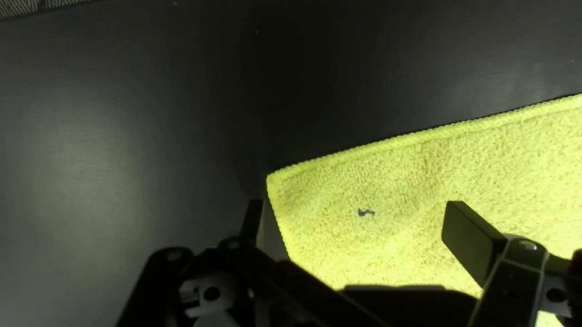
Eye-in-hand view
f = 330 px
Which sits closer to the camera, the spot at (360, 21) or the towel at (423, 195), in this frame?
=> the spot at (360, 21)
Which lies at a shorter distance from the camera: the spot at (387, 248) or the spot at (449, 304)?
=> the spot at (449, 304)
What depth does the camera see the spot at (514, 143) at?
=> ~17.5 cm
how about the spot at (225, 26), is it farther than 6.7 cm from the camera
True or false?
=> true
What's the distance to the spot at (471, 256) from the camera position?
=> ~13.6 cm
